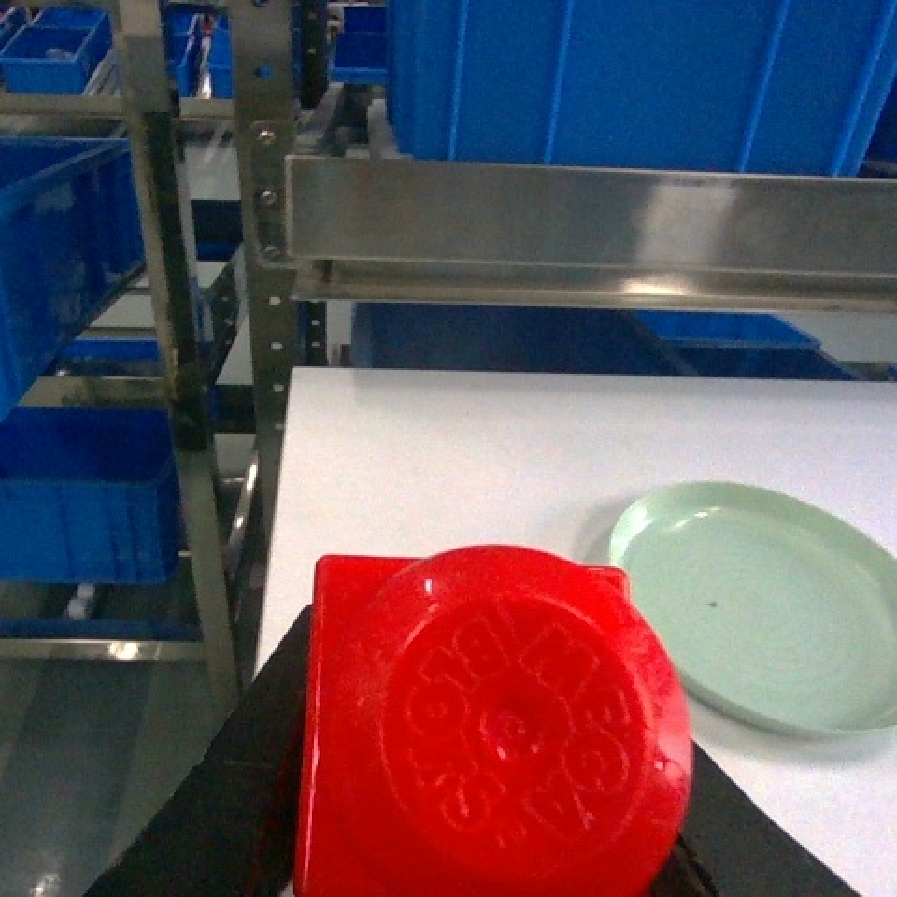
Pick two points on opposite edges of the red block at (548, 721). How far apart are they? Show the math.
Physical size: about 3.4 cm
Edges: (305, 721), (688, 721)
Size in pixels = 688 - 305 = 383 px
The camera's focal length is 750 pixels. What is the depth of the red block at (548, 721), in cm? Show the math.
Distance = focal length * physical size / size in pixels = 750 * 3.4 / 383 = 6.7 cm
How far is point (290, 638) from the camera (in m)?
0.08
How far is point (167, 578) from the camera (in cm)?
108.5
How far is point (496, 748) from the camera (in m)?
0.06
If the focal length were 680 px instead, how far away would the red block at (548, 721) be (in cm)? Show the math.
Distance = focal length * physical size / size in pixels = 680 * 3.4 / 383 = 6.0 cm
